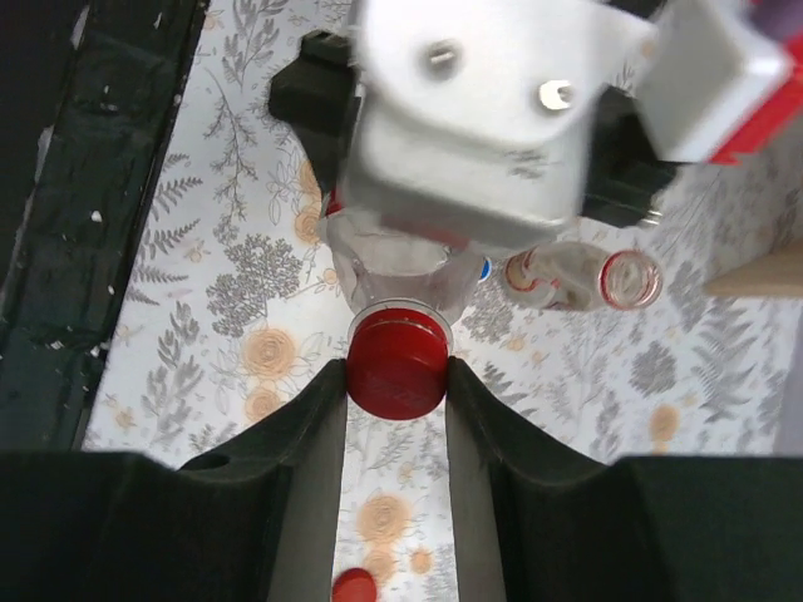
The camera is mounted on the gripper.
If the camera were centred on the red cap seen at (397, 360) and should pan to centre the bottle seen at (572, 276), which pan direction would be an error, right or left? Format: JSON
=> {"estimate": "left"}
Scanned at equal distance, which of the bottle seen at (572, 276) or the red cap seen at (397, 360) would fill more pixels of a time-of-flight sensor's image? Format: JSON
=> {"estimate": "the bottle"}
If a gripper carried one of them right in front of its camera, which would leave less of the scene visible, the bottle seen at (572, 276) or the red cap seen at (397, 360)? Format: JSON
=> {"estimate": "the bottle"}
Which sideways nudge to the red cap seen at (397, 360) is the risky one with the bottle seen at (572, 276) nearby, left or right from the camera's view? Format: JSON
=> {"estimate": "right"}
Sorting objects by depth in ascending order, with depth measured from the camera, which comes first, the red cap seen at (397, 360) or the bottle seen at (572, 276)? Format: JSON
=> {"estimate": "the red cap"}
